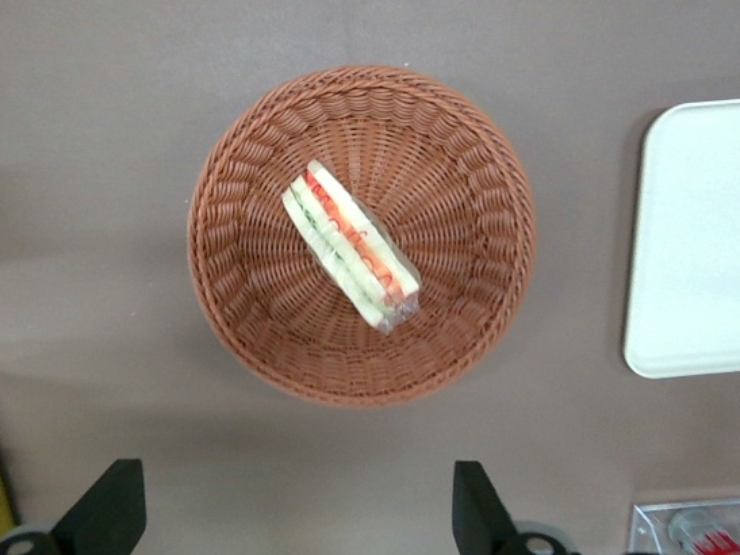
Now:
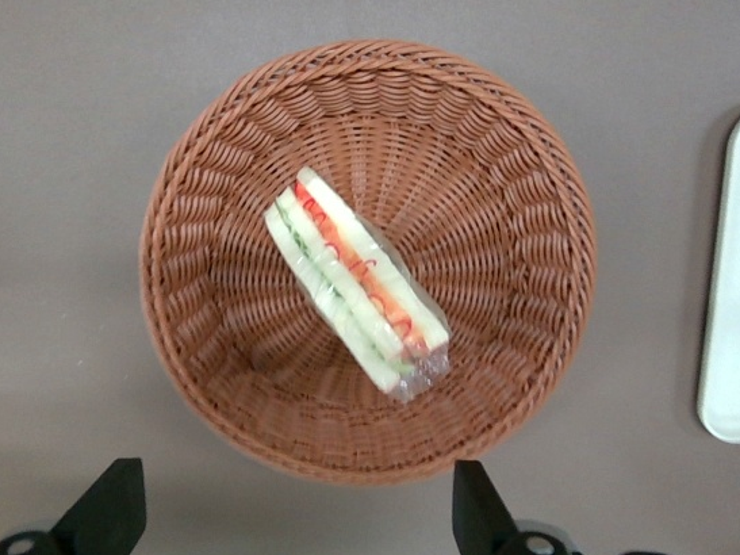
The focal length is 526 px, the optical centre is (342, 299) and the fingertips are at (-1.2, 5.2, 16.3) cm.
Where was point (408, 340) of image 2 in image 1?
[389, 289]
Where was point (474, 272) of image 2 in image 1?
[444, 242]
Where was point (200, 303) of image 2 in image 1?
[231, 265]
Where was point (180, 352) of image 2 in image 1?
[217, 303]
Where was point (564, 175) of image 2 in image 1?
[510, 167]
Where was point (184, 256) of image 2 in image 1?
[220, 228]
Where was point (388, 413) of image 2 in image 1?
[378, 353]
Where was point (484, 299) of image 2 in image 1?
[453, 263]
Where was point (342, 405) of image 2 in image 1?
[341, 347]
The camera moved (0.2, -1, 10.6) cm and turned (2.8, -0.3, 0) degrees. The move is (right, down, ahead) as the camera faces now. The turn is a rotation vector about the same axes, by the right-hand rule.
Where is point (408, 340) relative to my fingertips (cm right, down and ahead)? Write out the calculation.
Match in image 1: (389, 289)
Lens distortion: small
With the camera's turn undone = (389, 289) rotated by (-2.8, 0.3, 0) degrees = (392, 315)
Shift in y = 315 − 340 = -25 px
Pixels from centre = 315 − 299 = 16 px
Depth = (focal length × move down − pixels from centre × move ahead) ÷ shift = (526 × (-1) − 16 × 10.6) ÷ (-25) = (-526 − 169.6) ÷ (-25) = -695.6 ÷ (-25) = 27.8 cm
Right of the camera = (x − centre x) × depth ÷ focal length = (408 − 342) × 27.8 ÷ 526 = 3.5 cm
Down from the camera = (y − centre y) × depth ÷ focal length = (340 − 299) × 27.8 ÷ 526 = 2.2 cm
Offset = (right, down, depth) − fingertips = (3.5, 2.2, 27.8) − (-1.2, 5.2, 16.3) = (4.7, -3.0, 11.5) cm
Between the fingers? no
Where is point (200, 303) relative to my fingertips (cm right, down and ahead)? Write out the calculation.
Match in image 1: (231, 265)
Lens distortion: small
With the camera's turn undone = (231, 265) rotated by (-2.8, 0.3, 0) degrees = (234, 291)
Shift in x = 234 − 200 = 34 px
Pixels from centre = 234 − 342 = -108 px
Depth = (focal length × move right − pixels from centre × move ahead) ÷ shift = (526 × 0.2 − (-108) × 10.6) ÷ 34 = (105.2 − (-1144.8)) ÷ 34 = 1250 ÷ 34 = 36.8 cm
Right of the camera = (x − centre x) × depth ÷ focal length = (200 − 342) × 36.8 ÷ 526 = -9.9 cm
Down from the camera = (y − centre y) × depth ÷ focal length = (303 − 299) × 36.8 ÷ 526 = 0.3 cm
Offset = (right, down, depth) − fingertips = (-9.9, 0.3, 36.8) − (-1.2, 5.2, 16.3) = (-8.7, -4.9, 20.5) cm
Between the fingers? no
